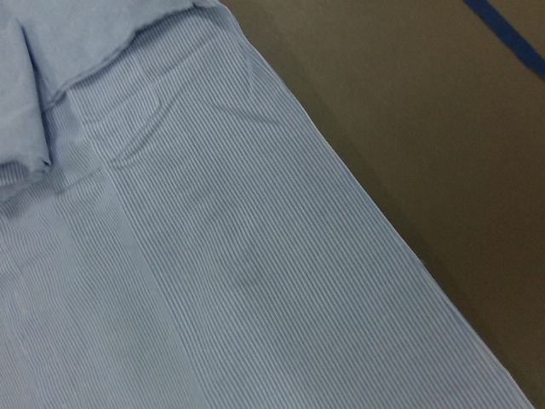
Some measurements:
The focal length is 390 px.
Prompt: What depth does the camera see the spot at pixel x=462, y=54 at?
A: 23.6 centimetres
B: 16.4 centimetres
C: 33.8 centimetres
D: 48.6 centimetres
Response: A: 23.6 centimetres

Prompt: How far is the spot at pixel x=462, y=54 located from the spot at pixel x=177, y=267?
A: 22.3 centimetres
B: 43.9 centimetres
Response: A: 22.3 centimetres

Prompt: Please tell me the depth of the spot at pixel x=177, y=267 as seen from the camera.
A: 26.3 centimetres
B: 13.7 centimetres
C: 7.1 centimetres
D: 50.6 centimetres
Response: A: 26.3 centimetres

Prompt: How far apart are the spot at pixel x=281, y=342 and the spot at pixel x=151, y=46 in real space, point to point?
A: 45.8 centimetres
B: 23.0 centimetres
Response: B: 23.0 centimetres

